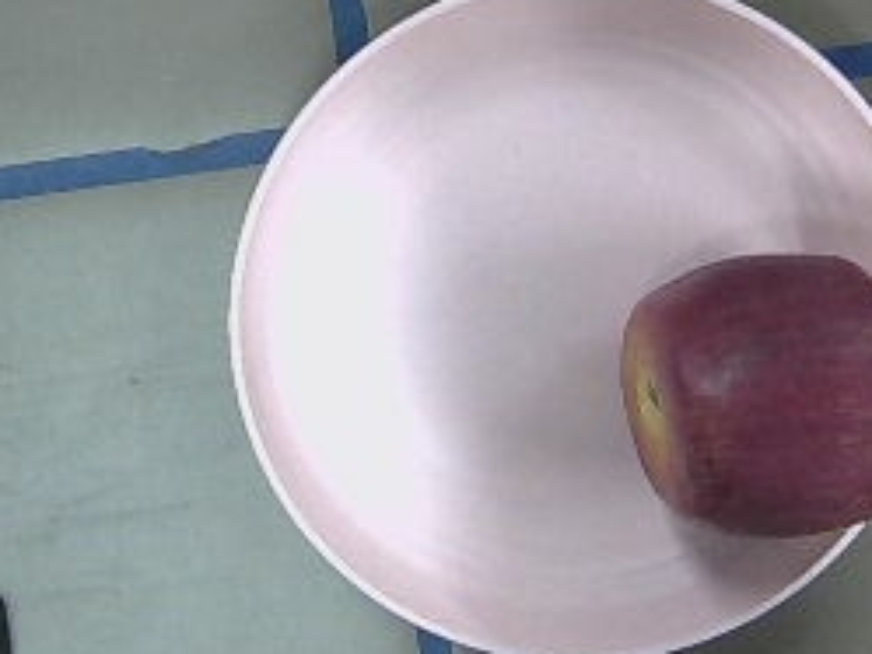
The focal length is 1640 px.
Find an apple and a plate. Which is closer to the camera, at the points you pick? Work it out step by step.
Apple: pixel (772, 396), depth ≈ 40.8 cm
Plate: pixel (428, 316), depth ≈ 47.9 cm
Compare the depths: 40.8 < 47.9
Closer to the camera: apple
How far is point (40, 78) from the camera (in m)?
0.475
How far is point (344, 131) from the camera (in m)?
0.460
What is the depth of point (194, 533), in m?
0.494
